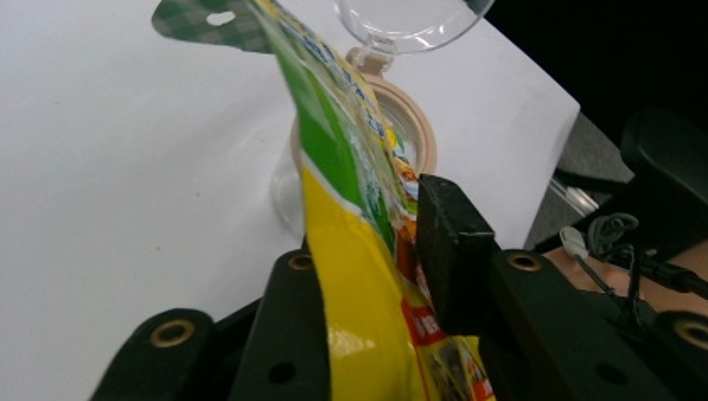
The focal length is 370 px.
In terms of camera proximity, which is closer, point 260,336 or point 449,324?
point 260,336

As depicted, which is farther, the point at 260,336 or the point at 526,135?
the point at 526,135

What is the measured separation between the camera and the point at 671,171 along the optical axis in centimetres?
32.8

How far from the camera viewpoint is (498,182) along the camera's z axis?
341mm

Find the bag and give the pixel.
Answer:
(359, 277)

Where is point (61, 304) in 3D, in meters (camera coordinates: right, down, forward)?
(-0.160, 0.057, 0.198)

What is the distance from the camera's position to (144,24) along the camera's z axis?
26.7 centimetres

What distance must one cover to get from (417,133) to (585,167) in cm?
151.7

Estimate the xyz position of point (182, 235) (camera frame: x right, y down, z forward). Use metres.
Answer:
(-0.109, 0.022, 0.232)

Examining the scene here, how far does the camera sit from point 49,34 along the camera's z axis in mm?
241

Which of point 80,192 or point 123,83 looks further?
point 123,83

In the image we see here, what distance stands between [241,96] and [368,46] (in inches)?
4.79

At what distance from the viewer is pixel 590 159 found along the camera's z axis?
146.3 centimetres

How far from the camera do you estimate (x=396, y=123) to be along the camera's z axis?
0.217m

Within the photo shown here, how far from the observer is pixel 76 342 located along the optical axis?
19.5 centimetres

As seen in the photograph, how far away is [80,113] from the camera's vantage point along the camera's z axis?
23.2 centimetres

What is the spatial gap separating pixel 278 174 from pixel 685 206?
0.365m

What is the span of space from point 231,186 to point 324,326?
0.210 meters
